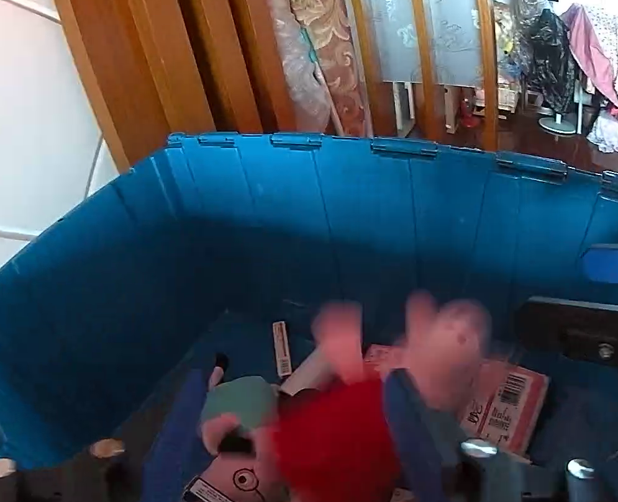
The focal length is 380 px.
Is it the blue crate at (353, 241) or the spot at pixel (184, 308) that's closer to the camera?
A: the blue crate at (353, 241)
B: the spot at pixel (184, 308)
A
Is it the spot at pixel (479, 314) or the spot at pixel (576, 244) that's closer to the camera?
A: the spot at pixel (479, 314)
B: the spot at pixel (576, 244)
B
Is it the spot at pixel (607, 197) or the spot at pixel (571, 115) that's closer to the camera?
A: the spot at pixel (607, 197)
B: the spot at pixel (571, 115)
A
